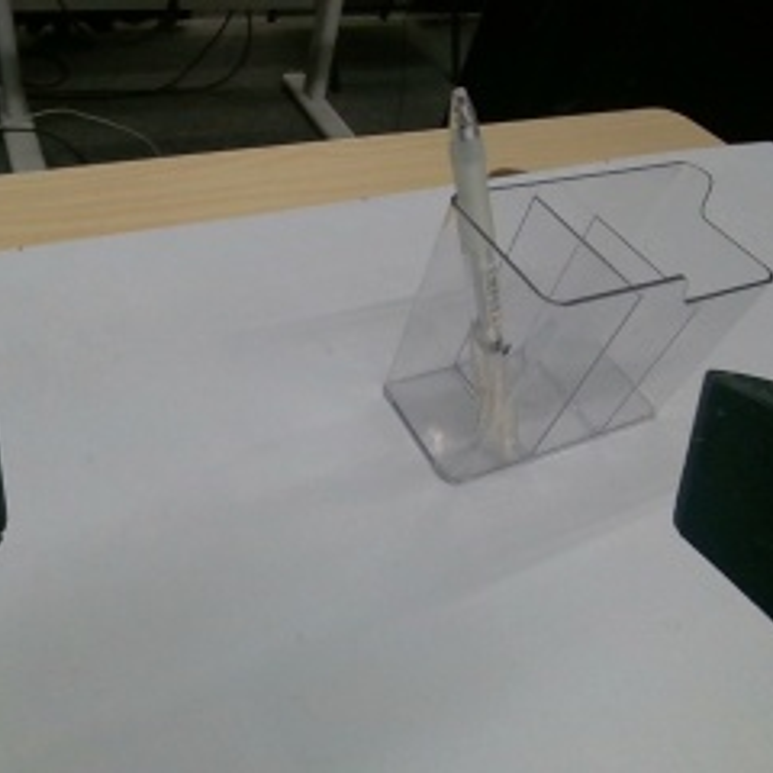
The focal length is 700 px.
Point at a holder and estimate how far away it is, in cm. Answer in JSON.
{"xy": [578, 320], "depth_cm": 22.4}
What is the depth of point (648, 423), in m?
0.330
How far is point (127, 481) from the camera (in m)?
0.269
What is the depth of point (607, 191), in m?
0.278
